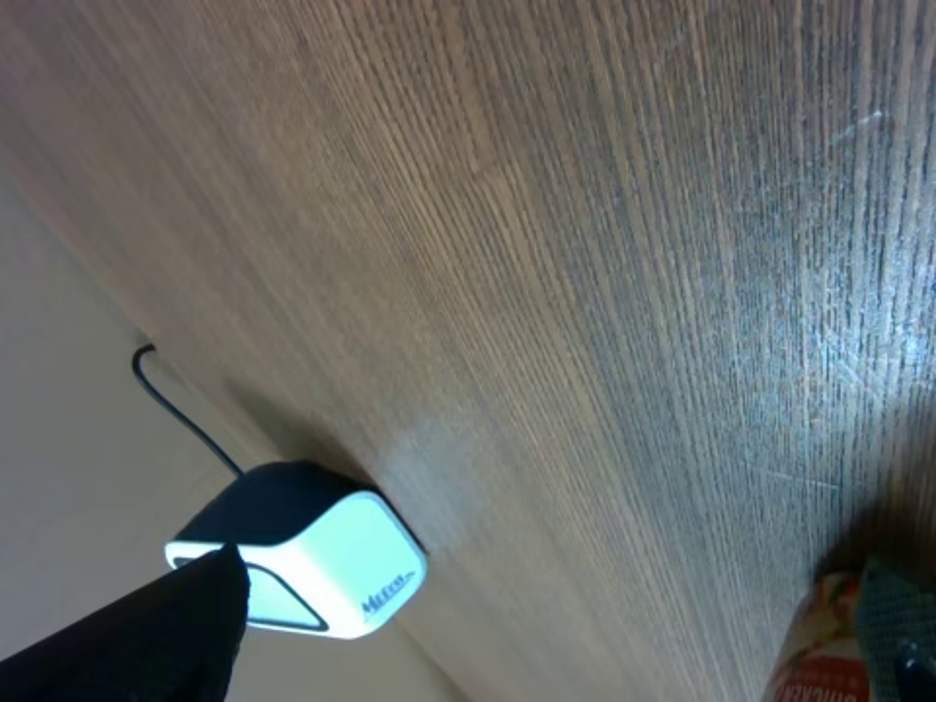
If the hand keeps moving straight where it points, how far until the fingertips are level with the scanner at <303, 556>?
17.6 centimeters.
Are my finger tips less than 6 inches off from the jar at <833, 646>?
Yes.
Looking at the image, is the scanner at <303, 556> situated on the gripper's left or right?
Left.
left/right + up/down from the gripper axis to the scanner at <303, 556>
Left by 12.8 centimeters; down by 15.8 centimeters.
